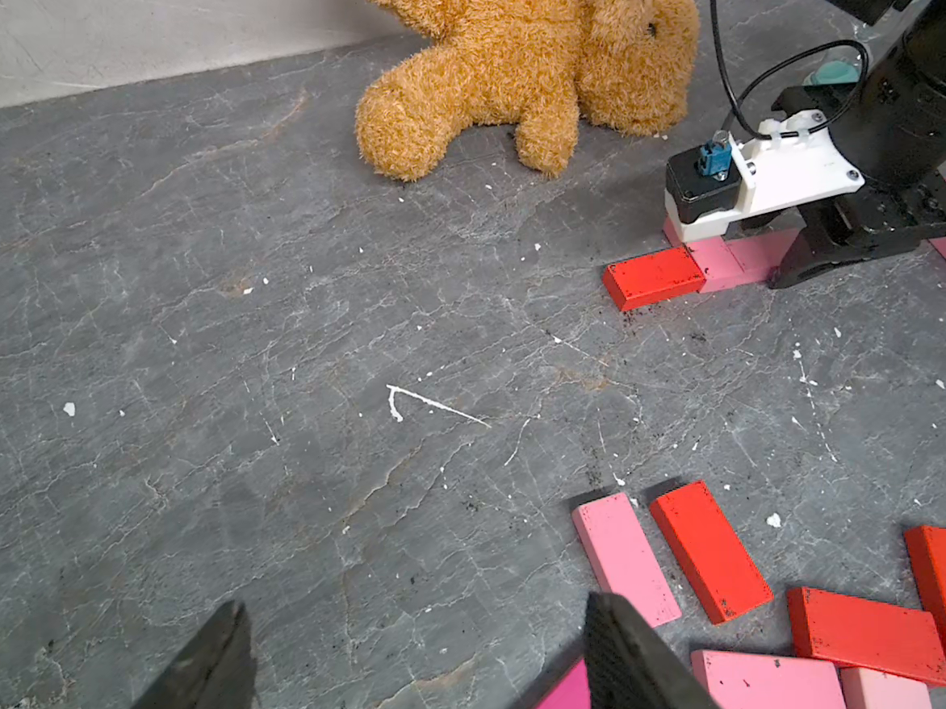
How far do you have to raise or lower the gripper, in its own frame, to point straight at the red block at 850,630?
down by 14.1 cm
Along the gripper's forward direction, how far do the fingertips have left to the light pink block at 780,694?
8.1 cm
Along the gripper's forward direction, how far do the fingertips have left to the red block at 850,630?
10.1 cm
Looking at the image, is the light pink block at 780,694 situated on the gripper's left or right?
right
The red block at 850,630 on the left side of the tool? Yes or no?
no
